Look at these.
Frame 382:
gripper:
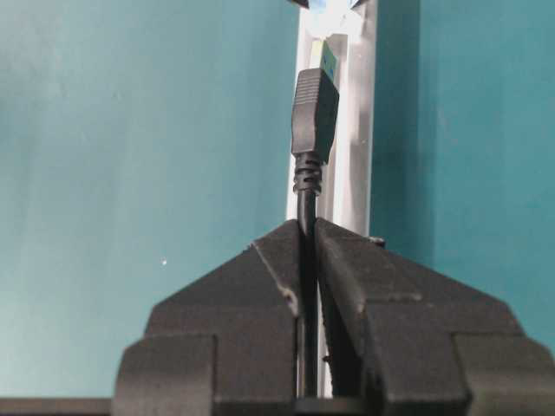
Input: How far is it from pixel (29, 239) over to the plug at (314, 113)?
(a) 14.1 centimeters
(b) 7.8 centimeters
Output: a
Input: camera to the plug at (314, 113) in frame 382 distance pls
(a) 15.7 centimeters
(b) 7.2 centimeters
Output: a
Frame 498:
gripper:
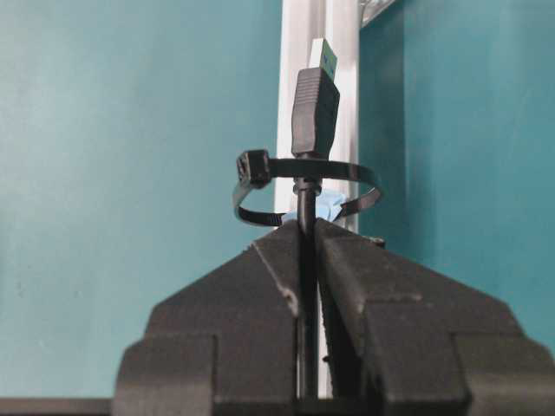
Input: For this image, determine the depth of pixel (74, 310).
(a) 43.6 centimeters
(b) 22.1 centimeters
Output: b
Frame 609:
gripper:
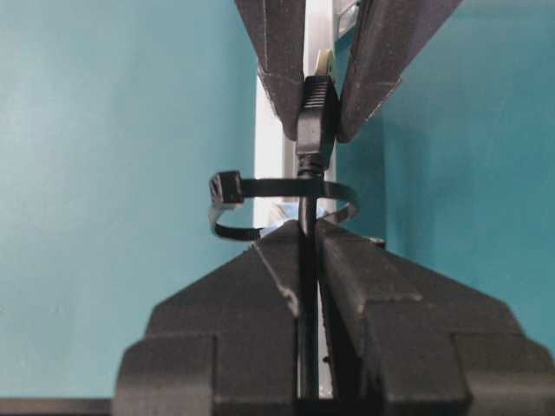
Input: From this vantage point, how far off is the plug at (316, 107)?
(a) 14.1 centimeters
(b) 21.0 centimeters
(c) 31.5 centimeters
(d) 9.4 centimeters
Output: a
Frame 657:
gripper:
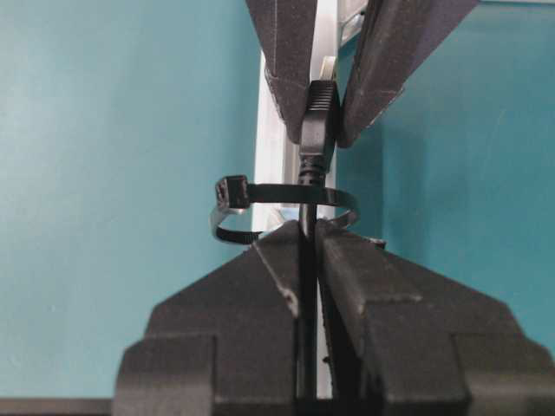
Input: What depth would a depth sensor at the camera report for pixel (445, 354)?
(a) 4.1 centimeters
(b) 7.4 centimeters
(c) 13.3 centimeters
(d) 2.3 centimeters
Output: b
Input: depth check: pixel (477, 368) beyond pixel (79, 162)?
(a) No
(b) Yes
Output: a
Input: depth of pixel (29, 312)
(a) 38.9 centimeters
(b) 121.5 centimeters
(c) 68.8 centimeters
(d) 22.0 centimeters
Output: d
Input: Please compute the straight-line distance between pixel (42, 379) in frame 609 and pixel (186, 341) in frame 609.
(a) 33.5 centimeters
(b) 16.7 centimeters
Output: b
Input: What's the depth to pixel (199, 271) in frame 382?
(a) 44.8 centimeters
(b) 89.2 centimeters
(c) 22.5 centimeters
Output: c
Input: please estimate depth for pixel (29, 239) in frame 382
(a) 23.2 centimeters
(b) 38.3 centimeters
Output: a
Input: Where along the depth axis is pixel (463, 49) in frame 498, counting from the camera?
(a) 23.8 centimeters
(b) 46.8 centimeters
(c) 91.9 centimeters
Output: a
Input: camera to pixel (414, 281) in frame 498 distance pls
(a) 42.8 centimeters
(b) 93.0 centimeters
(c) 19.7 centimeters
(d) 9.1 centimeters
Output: d
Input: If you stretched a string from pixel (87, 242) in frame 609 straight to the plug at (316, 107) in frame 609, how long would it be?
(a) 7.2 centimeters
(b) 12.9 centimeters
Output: b
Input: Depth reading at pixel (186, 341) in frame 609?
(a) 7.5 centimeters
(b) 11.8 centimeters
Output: a
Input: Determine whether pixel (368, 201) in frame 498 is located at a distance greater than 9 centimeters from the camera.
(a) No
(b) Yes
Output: b
